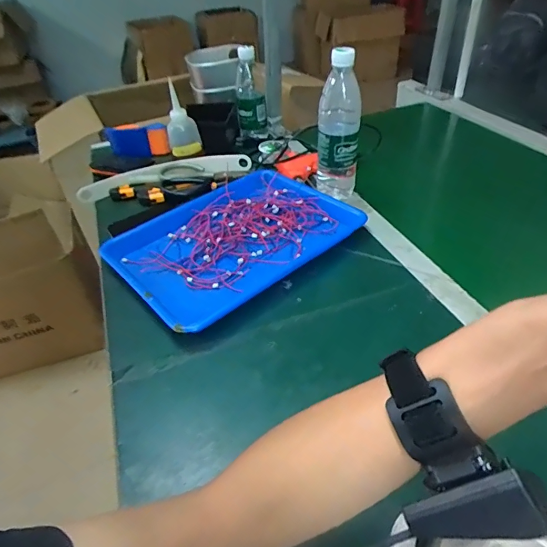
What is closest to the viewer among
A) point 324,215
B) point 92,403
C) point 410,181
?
point 324,215

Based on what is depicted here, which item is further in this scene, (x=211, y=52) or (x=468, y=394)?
(x=211, y=52)

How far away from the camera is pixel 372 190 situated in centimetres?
114.5

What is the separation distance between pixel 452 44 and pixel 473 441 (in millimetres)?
1048

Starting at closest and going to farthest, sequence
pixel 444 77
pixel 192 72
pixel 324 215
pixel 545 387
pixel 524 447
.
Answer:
pixel 545 387 < pixel 524 447 < pixel 324 215 < pixel 192 72 < pixel 444 77

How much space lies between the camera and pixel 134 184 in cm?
77.6

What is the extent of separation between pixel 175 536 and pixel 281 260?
395mm

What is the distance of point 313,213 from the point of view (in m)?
0.672

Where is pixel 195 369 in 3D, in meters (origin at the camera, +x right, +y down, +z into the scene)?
(-0.086, 0.106, 0.464)

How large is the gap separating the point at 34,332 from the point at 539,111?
149.1cm

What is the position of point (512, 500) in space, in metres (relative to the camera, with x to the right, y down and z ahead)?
(0.116, 0.111, 0.204)

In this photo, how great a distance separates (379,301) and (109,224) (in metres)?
0.469

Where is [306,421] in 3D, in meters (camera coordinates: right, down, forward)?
(0.022, 0.096, 0.271)

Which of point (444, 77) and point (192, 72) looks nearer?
point (192, 72)

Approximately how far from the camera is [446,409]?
0.711 ft

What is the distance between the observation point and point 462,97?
3.387 ft

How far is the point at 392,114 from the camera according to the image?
1086 mm

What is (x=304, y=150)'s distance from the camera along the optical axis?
2.643 feet

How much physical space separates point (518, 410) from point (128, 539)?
0.741 ft

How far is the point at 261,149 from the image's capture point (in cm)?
81.7

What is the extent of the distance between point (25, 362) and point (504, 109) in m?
1.615

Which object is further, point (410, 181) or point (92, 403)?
point (92, 403)

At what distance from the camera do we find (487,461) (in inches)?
8.74
